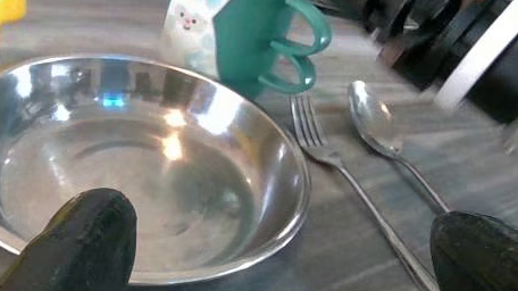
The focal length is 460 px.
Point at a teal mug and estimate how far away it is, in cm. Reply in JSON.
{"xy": [240, 3], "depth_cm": 25.2}
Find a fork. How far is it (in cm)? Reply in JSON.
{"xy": [308, 129], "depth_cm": 32.2}
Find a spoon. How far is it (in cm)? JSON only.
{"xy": [370, 113], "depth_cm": 33.2}
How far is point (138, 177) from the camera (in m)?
0.23
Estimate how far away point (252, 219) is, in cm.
22.8
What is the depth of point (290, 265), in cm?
22.1
